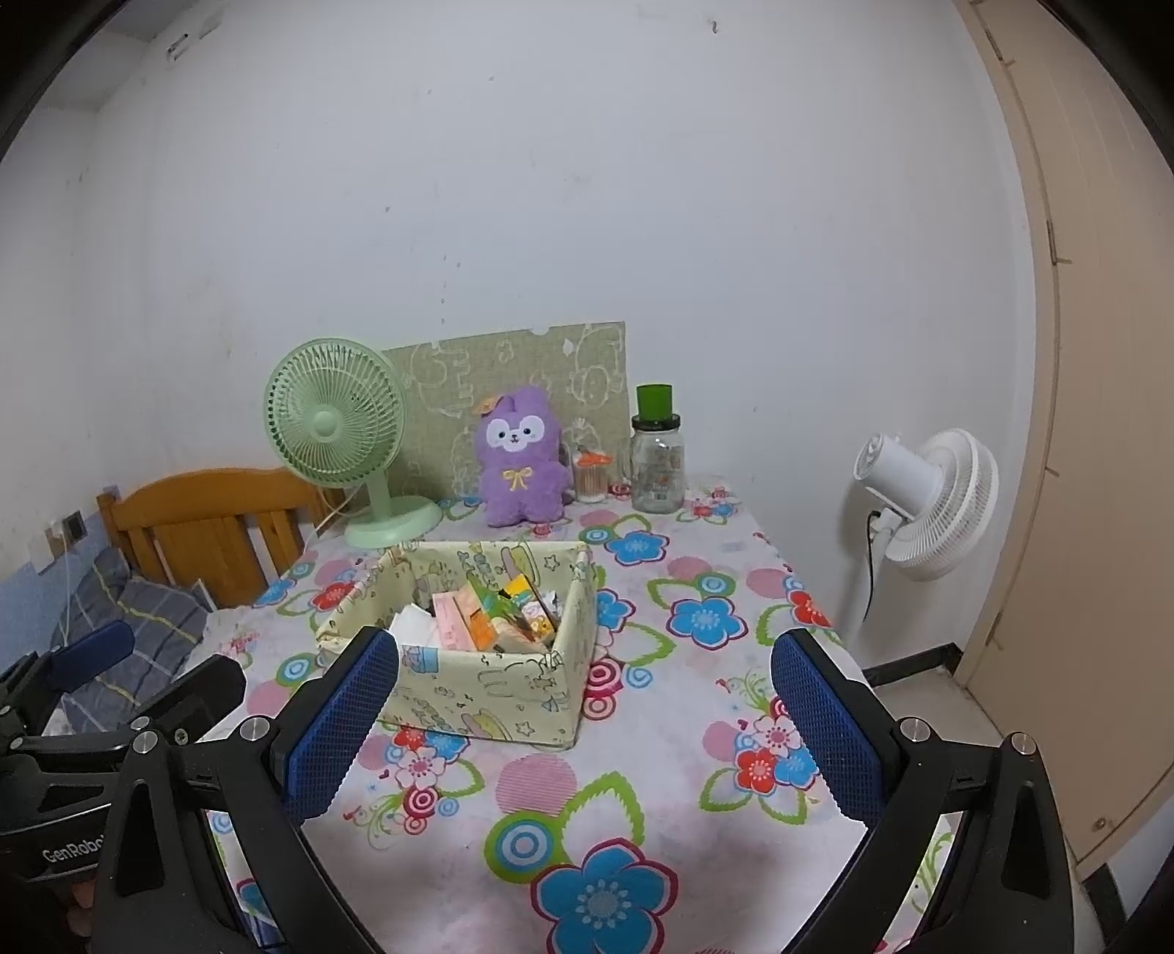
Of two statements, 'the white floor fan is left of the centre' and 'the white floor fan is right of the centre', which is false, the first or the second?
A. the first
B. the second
A
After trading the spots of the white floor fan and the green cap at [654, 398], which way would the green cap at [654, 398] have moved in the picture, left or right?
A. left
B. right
B
